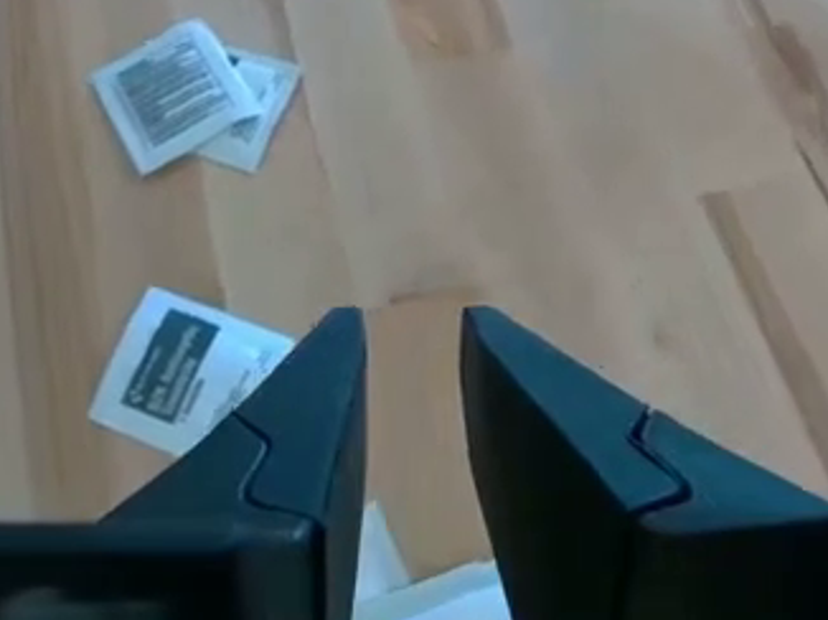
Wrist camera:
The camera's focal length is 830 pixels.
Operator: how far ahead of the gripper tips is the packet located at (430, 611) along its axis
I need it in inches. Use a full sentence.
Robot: The fingertips would draw level with the packet located at (430, 611) after a forward move of 3.7 inches.
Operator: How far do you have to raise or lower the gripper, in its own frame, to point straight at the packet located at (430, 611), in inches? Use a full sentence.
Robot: In the eye-in-hand camera, the up/down gap between the gripper's aim and the packet located at (430, 611) is 5.7 inches down.
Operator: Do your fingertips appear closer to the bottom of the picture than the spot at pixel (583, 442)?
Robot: No.
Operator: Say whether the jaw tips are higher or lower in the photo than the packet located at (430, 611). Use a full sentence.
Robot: In the photo, the jaw tips appear higher than the packet located at (430, 611).
